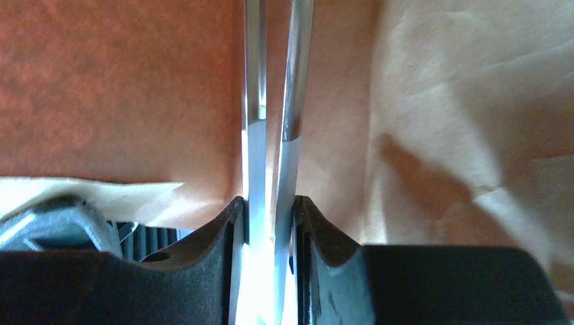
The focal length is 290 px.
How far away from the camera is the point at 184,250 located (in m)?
0.078

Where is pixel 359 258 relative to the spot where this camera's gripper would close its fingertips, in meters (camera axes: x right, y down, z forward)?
(0.018, -0.005, -0.111)

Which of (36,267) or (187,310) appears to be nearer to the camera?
(36,267)

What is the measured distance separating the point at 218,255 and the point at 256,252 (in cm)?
6.0

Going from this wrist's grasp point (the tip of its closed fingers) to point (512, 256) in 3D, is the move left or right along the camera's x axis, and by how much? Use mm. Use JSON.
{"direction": "right", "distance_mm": 35}

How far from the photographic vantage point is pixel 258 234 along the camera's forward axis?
0.438 feet

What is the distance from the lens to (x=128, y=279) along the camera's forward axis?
1.43 inches

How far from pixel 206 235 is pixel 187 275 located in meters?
0.041

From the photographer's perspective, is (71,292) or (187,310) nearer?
(71,292)

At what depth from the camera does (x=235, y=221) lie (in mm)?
108

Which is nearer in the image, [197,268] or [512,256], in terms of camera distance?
[512,256]

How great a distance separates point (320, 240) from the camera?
0.283ft

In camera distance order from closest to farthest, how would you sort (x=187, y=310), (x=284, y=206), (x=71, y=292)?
(x=71, y=292)
(x=187, y=310)
(x=284, y=206)

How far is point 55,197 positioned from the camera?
0.100 metres

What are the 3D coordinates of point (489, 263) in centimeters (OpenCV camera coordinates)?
(2.4, 1.1, 3.4)

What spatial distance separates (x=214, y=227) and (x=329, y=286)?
0.056 meters

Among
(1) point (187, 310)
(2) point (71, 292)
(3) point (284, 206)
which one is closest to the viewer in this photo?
(2) point (71, 292)

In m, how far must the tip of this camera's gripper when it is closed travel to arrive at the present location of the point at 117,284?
0.116

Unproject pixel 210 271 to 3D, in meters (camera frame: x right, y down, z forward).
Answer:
(-0.017, 0.024, 0.066)

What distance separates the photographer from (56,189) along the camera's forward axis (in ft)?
0.324

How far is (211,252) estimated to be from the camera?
0.075m

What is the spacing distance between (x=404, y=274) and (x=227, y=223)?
76mm

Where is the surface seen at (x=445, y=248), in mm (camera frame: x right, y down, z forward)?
(19, 10, 35)

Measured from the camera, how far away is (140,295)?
40mm

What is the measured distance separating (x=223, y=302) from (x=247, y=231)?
0.053 metres
